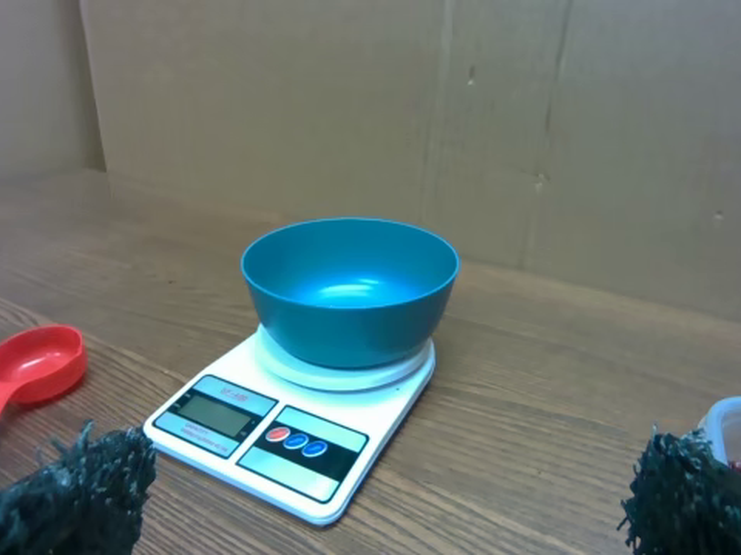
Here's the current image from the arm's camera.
Is the display seen at <209, 413> within a radius of 0.4 m around the gripper fingertips?
[A] Yes
[B] No
A
Tell me the gap between the fingertips and the scale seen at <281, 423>.
[A] 0.264 m
[B] 0.418 m
[C] 0.166 m
A
The round blue bowl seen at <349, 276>: still ahead of the fingertips after they advance 0.2 m in the direction they face?
[A] No
[B] Yes
B
Compute the lateral displacement of the round blue bowl from the center of the fingertips.
[A] right 0.048 m
[B] left 0.048 m
B
